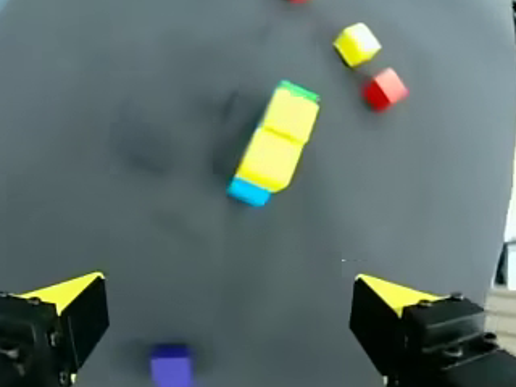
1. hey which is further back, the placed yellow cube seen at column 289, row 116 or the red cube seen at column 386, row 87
red cube
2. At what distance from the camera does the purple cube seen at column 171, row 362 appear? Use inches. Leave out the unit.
9.0
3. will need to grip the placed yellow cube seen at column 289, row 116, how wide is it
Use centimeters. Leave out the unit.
3.4
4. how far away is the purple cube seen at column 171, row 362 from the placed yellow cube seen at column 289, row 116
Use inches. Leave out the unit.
8.1
